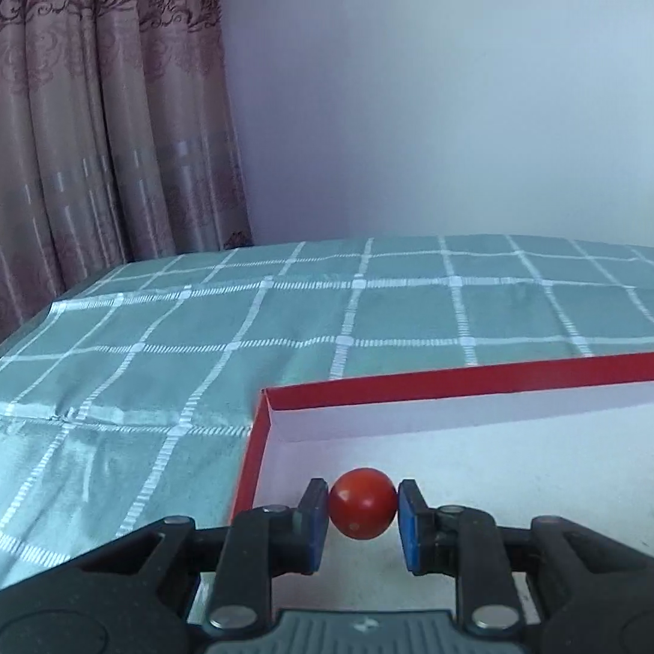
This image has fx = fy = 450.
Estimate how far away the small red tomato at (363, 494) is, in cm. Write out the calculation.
Actual size ≈ 2.4 cm
Opposite edges: (363, 468), (363, 539)
Size in the image = 539 - 468 = 71 px
Depth = focal length × actual size / size in the image = 450 × 2.4 / 71 = 15.2 cm
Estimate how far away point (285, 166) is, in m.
1.142
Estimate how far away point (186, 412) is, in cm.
27.8
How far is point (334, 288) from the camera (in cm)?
43.2
